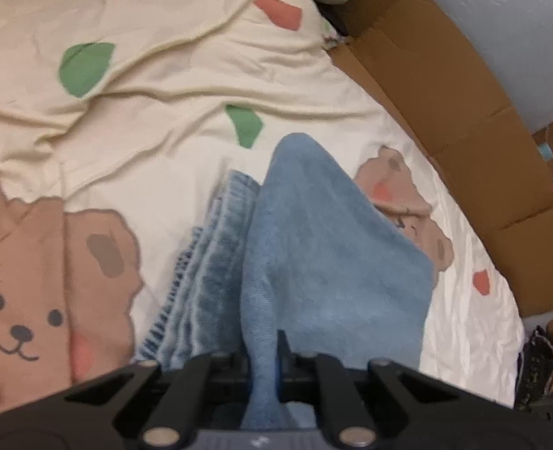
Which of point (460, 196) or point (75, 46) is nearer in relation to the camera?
point (75, 46)

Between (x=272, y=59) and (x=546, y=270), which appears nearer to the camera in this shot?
(x=272, y=59)

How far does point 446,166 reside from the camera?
63.0cm

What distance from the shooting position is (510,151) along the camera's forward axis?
524mm

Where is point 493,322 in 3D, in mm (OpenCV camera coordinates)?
(412, 171, 508)

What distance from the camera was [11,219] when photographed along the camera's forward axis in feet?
0.566

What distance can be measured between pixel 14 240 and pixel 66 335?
0.074 meters

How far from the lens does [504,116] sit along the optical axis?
0.508 meters

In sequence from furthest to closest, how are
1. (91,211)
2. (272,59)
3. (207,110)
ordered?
(272,59) → (207,110) → (91,211)

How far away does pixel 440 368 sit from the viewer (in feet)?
1.204

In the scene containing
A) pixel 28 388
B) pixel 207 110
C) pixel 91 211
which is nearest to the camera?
pixel 28 388

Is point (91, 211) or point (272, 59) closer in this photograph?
point (91, 211)

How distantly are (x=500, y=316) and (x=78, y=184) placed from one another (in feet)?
2.314

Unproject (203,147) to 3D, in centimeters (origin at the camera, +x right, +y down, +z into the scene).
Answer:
(-6.6, -7.1, 29.3)

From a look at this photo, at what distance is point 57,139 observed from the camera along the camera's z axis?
0.695 feet

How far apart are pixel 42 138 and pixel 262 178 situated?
201 millimetres

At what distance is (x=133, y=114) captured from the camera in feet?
0.852

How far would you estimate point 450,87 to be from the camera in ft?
1.827

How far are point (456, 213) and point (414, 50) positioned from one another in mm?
337

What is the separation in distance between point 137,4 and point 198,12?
7.4 cm

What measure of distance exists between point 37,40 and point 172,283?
0.869 feet

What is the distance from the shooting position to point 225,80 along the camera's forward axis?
1.100 feet

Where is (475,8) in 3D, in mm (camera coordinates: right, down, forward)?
(395, -437, 463)
